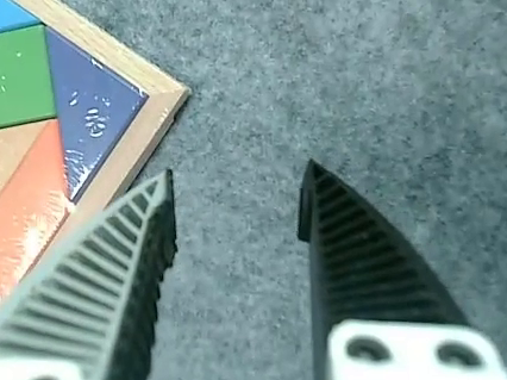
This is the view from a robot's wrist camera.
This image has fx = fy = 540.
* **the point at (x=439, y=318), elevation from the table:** 10.0 cm
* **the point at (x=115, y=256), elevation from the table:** 9.1 cm
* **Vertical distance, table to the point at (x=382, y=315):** 9.9 cm
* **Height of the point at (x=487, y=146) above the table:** 0.0 cm
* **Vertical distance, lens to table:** 18.8 cm
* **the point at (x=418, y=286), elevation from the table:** 9.3 cm
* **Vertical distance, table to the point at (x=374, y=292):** 9.4 cm
